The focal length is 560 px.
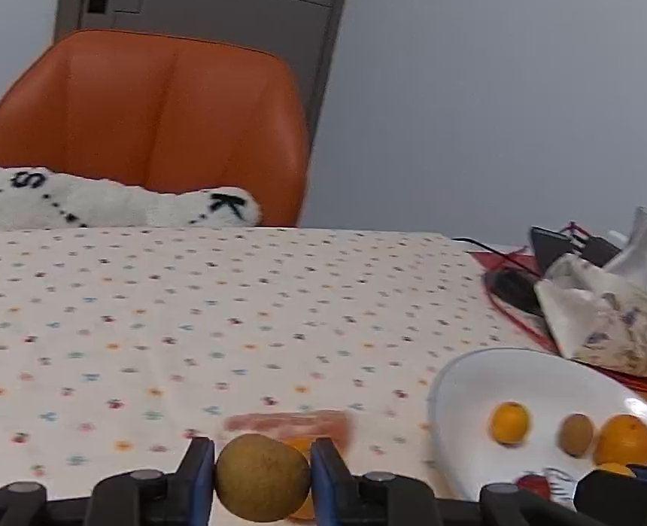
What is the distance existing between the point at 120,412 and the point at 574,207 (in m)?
0.998

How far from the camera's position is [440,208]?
138.9cm

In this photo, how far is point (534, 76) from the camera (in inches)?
43.72

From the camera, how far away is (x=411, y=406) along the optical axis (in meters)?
0.342

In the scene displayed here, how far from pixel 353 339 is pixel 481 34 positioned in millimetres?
1095

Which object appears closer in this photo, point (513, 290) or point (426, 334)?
point (426, 334)

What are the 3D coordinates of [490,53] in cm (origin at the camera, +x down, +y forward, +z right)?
(-49.5, 121.5, 39.9)

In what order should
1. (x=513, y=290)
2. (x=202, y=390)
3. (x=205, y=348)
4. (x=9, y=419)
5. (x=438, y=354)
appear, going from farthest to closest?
(x=513, y=290) → (x=438, y=354) → (x=205, y=348) → (x=202, y=390) → (x=9, y=419)

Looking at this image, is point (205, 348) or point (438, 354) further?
point (438, 354)

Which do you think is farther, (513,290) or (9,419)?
(513,290)

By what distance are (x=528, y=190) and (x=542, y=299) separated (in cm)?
73.3

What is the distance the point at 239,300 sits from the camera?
0.415 metres

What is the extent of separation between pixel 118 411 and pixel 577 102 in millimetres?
1054

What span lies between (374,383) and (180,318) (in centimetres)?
13.7

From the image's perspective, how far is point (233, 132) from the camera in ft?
2.535

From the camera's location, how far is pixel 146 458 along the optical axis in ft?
0.822

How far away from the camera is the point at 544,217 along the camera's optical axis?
110.8cm

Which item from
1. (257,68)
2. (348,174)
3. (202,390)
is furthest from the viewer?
(348,174)

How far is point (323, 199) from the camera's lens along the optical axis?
6.134ft

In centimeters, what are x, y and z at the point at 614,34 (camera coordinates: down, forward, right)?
(-45.3, 92.3, 57.3)

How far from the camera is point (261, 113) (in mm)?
762

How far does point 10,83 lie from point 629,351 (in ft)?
5.279

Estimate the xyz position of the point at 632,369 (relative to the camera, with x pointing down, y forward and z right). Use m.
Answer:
(0.087, 0.439, 0.278)
